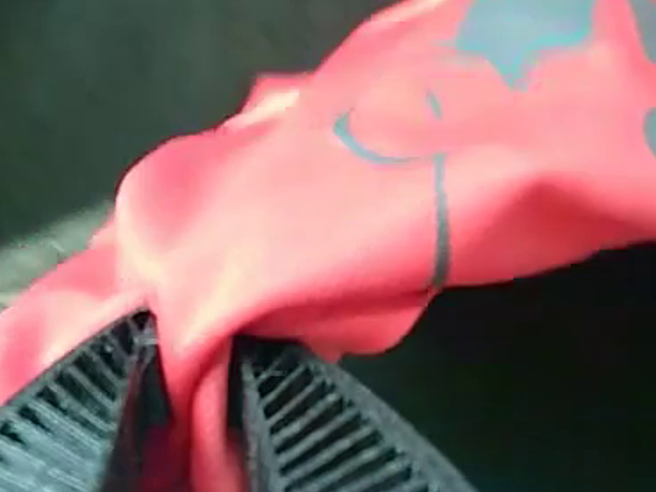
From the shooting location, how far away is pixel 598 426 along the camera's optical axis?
0.290 m

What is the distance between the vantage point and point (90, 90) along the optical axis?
0.998 feet

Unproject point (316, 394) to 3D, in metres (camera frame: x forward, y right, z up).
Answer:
(0.111, -0.002, -0.020)

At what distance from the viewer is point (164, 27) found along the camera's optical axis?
29.7cm

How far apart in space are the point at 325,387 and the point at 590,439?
0.206 meters

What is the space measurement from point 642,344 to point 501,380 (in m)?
0.048

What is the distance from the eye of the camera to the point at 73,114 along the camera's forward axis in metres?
0.306

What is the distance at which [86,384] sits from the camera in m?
0.109

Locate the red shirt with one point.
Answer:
[464, 170]

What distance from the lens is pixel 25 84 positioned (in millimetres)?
307

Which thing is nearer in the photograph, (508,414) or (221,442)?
(221,442)

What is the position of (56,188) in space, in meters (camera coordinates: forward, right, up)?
(0.310, -0.106, 0.023)

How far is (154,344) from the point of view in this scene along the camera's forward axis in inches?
4.84

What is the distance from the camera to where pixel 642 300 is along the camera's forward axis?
0.926 feet

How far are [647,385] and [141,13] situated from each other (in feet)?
0.730

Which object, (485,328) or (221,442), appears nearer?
(221,442)

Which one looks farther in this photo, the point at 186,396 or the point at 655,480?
the point at 655,480

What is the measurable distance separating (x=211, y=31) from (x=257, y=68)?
0.022 m
